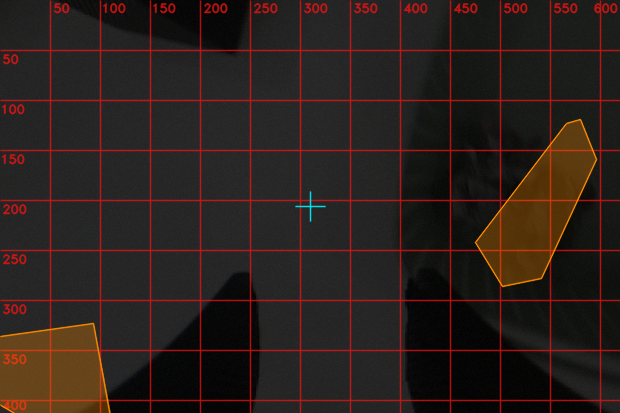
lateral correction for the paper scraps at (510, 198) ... Right
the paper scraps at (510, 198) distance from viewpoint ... 10.4 inches
